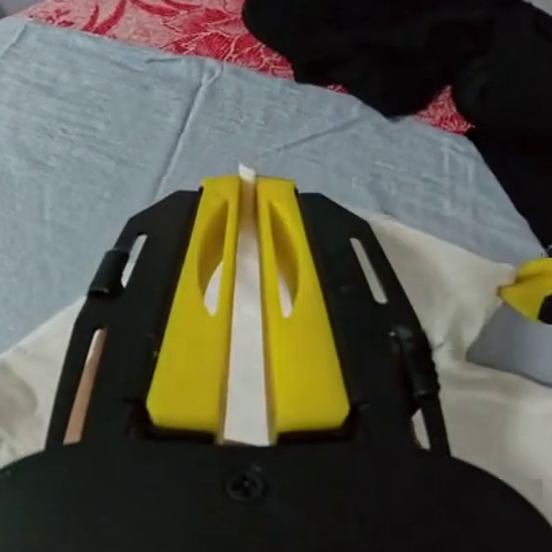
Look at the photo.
[request] What's the straight distance from the surface at (226, 87) over to the surface at (531, 177)? No need to be exact.
[reply] 405 mm.
[request] What's the straight distance from the surface at (56, 111) over to the surface at (50, 301)? No need to be exact.
[reply] 222 mm.
[request] What's the straight distance from the surface at (367, 402) over to the surface at (88, 197)? No need to be exact.
[reply] 349 mm.
